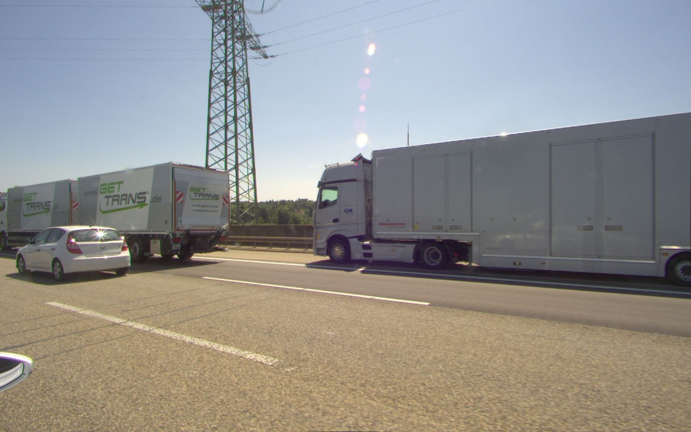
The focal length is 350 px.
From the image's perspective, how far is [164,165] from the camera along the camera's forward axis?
42.4ft

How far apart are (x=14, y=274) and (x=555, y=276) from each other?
1637 cm

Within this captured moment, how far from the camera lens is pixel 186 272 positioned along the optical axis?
36.9ft

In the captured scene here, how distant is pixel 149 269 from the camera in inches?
477

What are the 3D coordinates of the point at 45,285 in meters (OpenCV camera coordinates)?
(-7.59, 1.53, 8.93)

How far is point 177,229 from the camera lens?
41.9 ft

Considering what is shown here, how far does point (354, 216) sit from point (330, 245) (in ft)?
4.93

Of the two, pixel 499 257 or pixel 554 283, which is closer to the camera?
pixel 554 283

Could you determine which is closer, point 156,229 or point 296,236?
point 156,229

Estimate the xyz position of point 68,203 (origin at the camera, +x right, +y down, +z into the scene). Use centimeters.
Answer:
(-1323, -88, 1688)

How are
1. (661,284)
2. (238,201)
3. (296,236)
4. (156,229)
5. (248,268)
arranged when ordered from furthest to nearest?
(238,201) → (296,236) → (156,229) → (248,268) → (661,284)

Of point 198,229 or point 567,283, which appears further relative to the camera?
point 198,229

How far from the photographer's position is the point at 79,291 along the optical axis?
814 centimetres

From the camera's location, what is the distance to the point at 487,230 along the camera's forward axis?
35.6 ft

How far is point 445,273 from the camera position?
1103 cm

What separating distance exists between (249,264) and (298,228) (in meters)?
7.37

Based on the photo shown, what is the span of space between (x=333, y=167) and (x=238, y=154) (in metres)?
46.8

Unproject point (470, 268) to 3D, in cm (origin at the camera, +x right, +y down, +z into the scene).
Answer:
(432, 152, 1223)

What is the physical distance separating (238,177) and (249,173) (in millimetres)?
5840

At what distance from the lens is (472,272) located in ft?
36.6

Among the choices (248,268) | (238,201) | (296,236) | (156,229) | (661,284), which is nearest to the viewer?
(661,284)

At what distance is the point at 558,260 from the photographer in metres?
9.76

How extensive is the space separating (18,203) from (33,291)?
57.3ft
